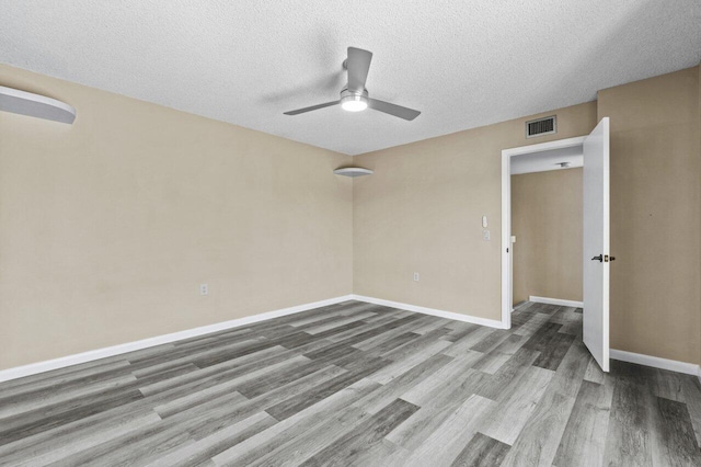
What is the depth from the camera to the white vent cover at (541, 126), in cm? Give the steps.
Edge pixels: (525, 129), (556, 123)
Actual size parallel to the image plane: about 37.1 cm
Size in pixels = sqrt((556 - 525)^2 + (129 - 123)^2) = 32 px
Focal length: about 310 px
Depth = focal length * actual size / size in pixels = 310 * 37.1 / 32 = 359.4 cm
